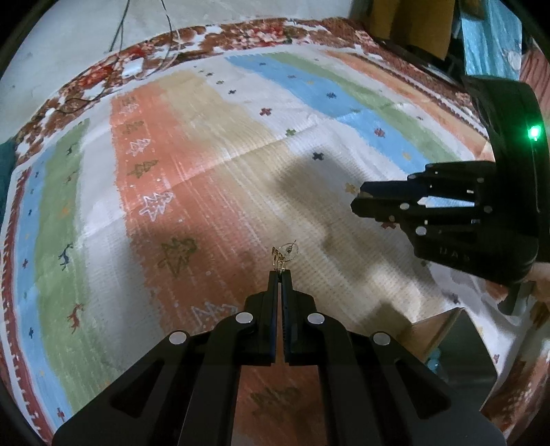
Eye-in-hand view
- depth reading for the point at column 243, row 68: 15.4 inches
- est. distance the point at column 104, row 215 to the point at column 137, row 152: 4.2 inches
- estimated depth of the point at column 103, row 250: 6.4 inches
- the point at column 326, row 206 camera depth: 8.3 inches
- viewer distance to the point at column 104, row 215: 7.2 inches
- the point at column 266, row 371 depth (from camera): 5.1 inches
